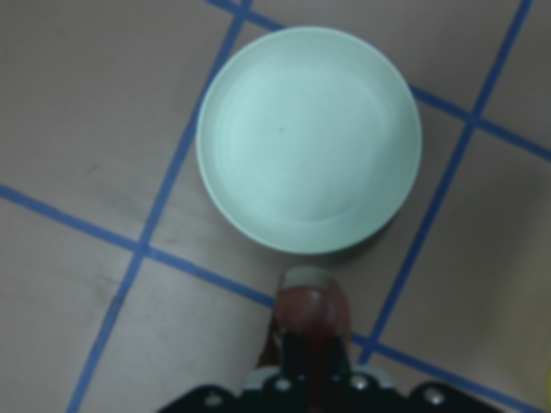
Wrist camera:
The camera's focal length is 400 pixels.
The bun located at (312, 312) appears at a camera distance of one hundred forty-four millimetres.
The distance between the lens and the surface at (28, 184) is three hundred sixty-nine millimetres.
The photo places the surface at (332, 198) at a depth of three hundred seventy-six millimetres.
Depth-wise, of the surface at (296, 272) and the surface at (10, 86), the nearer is the surface at (296, 272).
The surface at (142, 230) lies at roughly three hundred seventy-five millimetres from the camera.
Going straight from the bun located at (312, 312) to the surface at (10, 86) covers three hundred sixty-nine millimetres.
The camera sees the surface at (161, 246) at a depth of three hundred seventy-seven millimetres.
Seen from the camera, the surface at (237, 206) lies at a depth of three hundred sixty-four millimetres.
